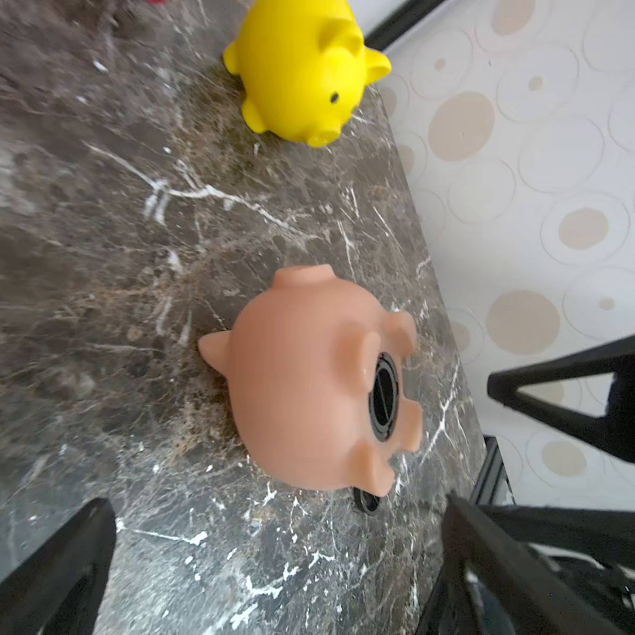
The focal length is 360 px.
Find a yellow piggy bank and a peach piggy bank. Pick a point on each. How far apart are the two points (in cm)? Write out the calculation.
Yellow piggy bank: pixel (304, 62), depth ~ 26.8 cm
Peach piggy bank: pixel (314, 349), depth ~ 16.4 cm
Offset across the image ~ 19.3 cm
Depth offset = 26.8 - 16.4 = 10.4 cm
Straight-line distance = sqrt(offset across the image**2 + depth offset**2) = sqrt(19.3**2 + 10.4**2) = 21.9 cm
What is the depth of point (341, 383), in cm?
16.1
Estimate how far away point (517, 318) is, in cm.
61.3
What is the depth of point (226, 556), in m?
0.20
